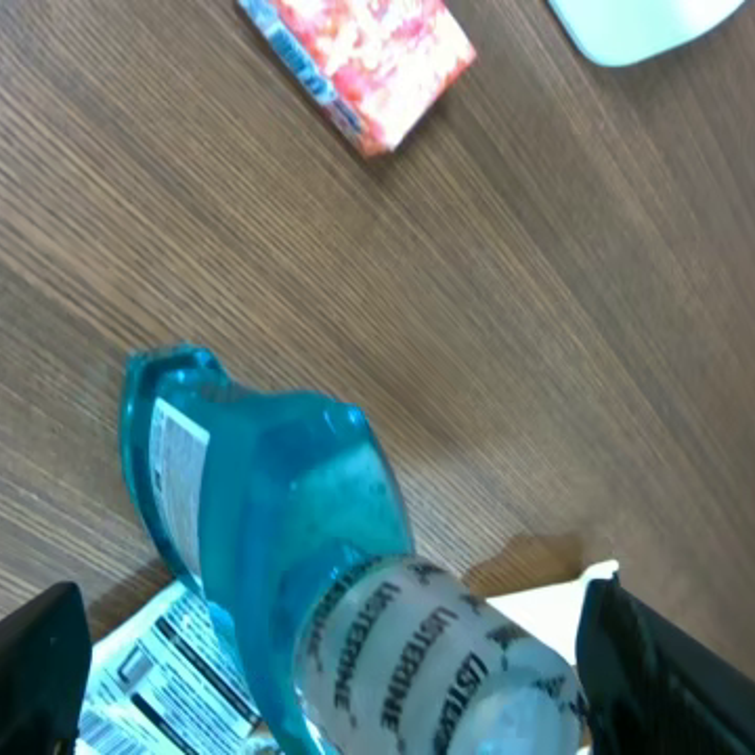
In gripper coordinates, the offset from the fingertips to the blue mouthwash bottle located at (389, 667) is 8 millimetres to the right, 5 millimetres down and 4 millimetres back.
